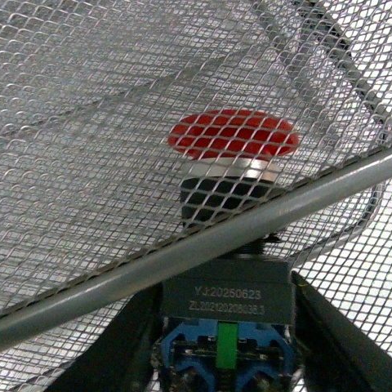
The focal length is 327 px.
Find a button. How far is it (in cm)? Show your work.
Location: (233, 135)
Edge pixels: (170, 133), (297, 136)
Apparent size = √((297 − 170)² + (136 − 133)²) = 127 px
True size ≈ 3.3 cm
Distance = focal length × true size / apparent size = 327 × 3.3 / 127 = 8.5 cm
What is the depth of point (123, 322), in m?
0.07
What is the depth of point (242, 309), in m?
0.07
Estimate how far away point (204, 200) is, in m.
0.08
